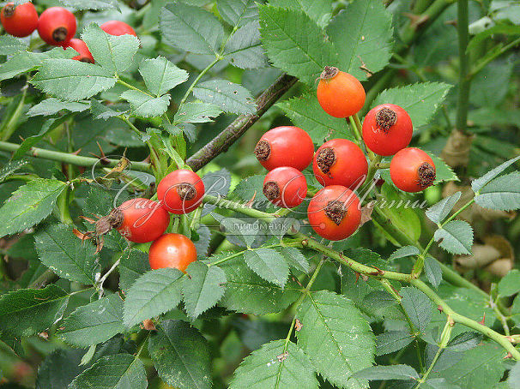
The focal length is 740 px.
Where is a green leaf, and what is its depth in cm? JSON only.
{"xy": [72, 79], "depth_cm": 21.3}
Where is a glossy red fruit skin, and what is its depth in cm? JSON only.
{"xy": [287, 148], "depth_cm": 21.3}
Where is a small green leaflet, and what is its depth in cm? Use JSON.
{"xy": [294, 42], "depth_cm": 22.8}
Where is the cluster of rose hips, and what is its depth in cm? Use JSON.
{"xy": [341, 158], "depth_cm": 20.7}
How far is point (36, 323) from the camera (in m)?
0.219
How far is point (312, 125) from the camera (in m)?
0.237
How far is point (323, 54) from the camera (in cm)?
23.0
